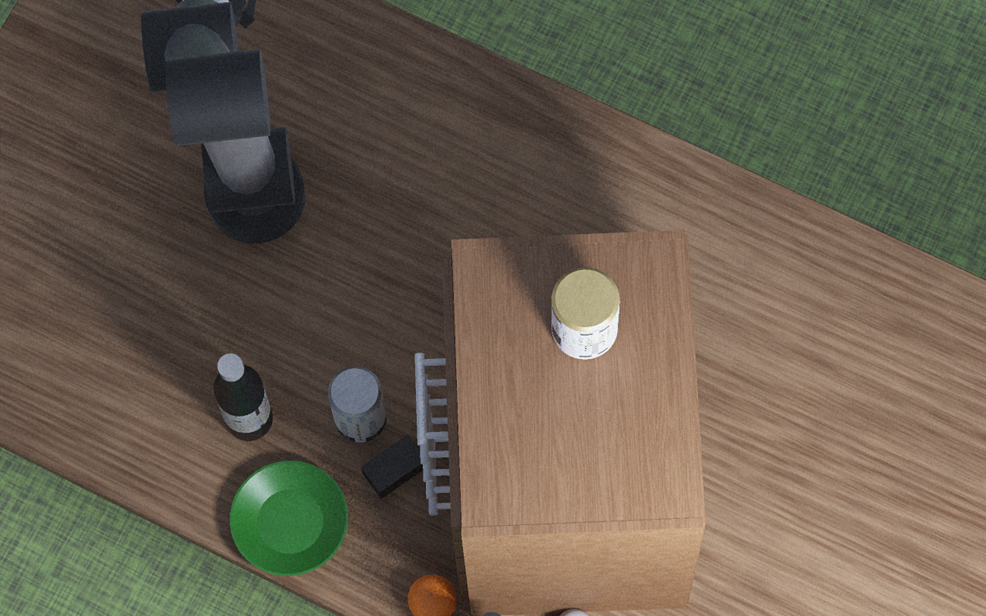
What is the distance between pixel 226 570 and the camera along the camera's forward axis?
169.00 inches

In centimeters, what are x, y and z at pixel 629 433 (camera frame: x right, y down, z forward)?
(15.2, 13.9, 322.0)

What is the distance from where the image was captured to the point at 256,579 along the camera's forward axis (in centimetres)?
428.8

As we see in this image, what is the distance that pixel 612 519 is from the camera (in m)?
3.191

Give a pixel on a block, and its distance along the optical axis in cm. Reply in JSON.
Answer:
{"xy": [393, 467], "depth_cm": 361.3}

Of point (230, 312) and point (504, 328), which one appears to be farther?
point (230, 312)

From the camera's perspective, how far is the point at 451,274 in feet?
10.810

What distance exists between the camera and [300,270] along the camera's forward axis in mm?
3730

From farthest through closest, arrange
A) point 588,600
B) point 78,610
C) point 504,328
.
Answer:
1. point 78,610
2. point 588,600
3. point 504,328

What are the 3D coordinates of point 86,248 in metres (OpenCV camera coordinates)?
(-0.524, -0.077, 3.745)

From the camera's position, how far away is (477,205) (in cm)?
375.3

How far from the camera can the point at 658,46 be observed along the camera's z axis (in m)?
4.538

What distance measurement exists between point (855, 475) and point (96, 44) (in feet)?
3.747

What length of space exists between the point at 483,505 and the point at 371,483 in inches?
17.54

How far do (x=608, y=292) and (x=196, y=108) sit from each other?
0.502 m

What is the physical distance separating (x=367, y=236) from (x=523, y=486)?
0.642 metres

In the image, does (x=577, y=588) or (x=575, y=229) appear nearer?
(x=577, y=588)

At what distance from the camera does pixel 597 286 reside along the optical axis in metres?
3.158
